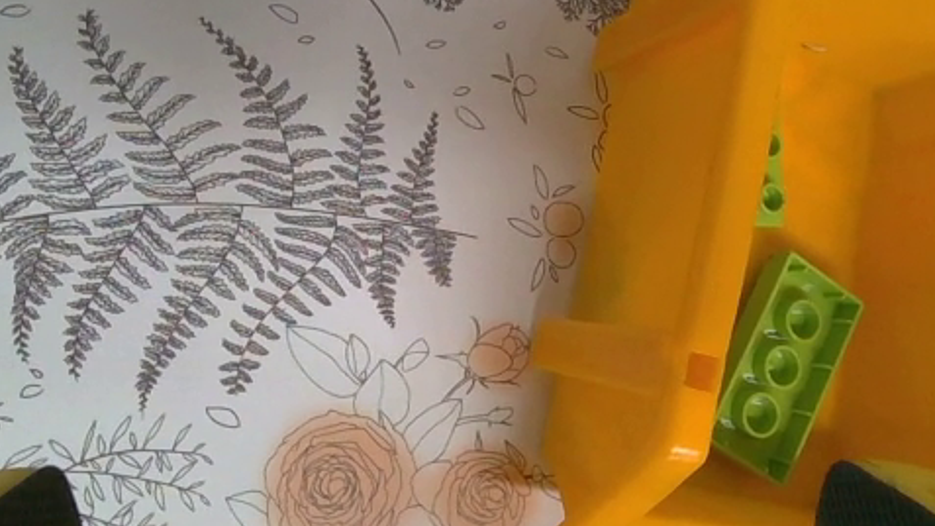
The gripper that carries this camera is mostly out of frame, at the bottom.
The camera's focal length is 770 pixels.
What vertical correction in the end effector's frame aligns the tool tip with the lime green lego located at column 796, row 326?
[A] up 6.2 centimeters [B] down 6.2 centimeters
[B]
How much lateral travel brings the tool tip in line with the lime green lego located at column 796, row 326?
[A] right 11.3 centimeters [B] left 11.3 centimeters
[A]
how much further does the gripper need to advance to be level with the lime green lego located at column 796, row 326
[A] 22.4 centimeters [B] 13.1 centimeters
[B]
